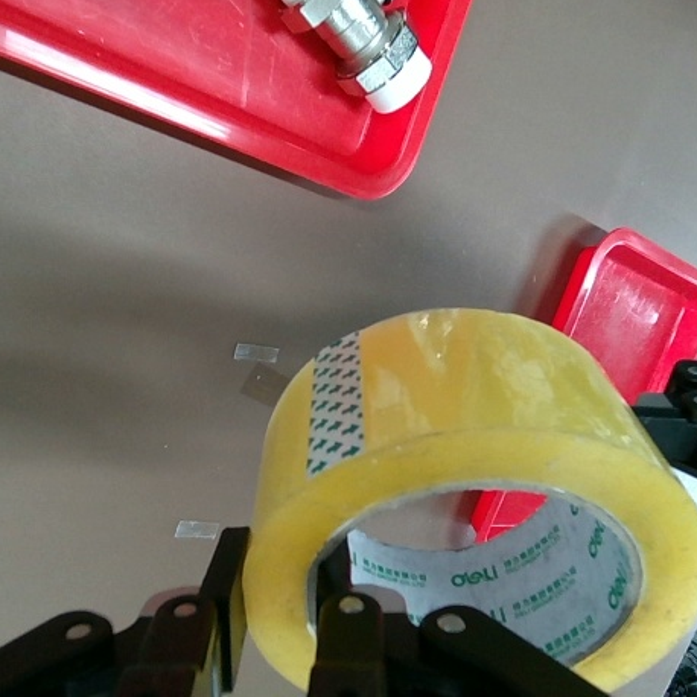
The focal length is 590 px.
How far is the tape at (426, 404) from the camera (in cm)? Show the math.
Physical size ≈ 9.5 cm
Edge pixels: (258, 495), (695, 505)
Size in the image = √((695 - 258)² + (505 - 495)²) = 437 px
Depth = focal length · physical size / size in the image = 590 · 9.5 / 437 = 12.8 cm
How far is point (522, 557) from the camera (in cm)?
18.5
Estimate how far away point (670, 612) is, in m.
0.14
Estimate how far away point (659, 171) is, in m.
0.55
